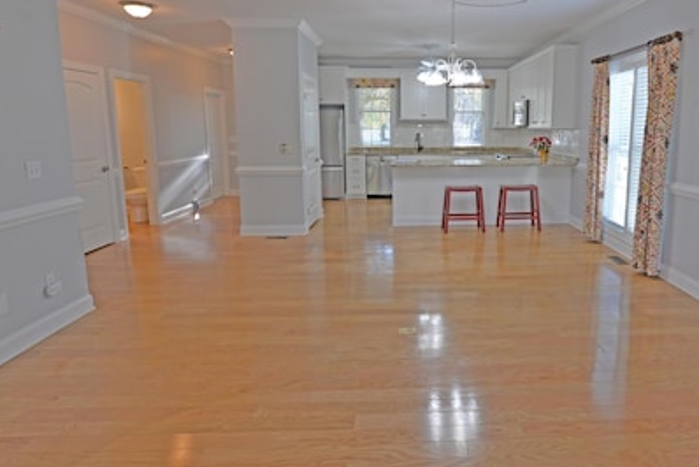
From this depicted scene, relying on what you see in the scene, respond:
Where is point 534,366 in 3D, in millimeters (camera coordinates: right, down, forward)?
(1093, 769, 2567)

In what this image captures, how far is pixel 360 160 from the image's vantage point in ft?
28.0

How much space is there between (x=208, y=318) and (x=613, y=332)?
2.88 metres

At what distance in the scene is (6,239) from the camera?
3170mm

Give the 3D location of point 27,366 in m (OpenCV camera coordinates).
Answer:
(-1.83, 0.75, 3.11)

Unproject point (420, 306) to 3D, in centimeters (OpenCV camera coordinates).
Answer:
(58, 55, 353)

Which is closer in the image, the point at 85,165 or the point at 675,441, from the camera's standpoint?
the point at 675,441

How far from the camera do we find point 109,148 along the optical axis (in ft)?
19.0

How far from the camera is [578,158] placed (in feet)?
18.3

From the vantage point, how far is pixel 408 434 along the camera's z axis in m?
2.13

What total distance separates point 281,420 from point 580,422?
142 centimetres

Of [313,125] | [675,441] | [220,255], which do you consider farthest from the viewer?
[313,125]

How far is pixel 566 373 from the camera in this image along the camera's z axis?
2.46m

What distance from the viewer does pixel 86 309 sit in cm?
385

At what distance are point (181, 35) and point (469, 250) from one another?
4.91m

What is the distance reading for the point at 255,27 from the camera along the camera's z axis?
5479 millimetres

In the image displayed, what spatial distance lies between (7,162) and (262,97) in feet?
9.78

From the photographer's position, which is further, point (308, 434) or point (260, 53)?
point (260, 53)

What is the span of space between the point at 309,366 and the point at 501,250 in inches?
113

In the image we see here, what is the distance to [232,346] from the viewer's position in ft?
10.2

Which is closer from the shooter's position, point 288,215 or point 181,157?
point 288,215

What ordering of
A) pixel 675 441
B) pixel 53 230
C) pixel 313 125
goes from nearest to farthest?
1. pixel 675 441
2. pixel 53 230
3. pixel 313 125

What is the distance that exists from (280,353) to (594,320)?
2.16 m
